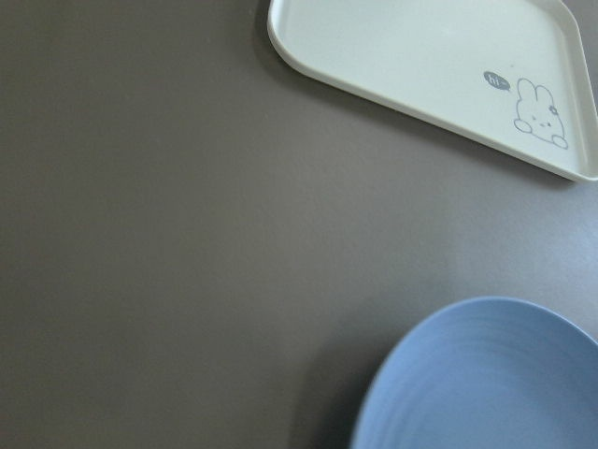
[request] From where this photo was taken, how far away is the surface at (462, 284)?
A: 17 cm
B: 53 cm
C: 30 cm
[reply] C
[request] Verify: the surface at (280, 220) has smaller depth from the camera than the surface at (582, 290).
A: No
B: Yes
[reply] B
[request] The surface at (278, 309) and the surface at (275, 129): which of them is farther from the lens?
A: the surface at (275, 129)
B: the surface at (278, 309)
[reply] A
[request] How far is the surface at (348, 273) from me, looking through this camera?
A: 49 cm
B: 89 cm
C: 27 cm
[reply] C
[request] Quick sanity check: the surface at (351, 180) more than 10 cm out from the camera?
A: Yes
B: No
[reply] A
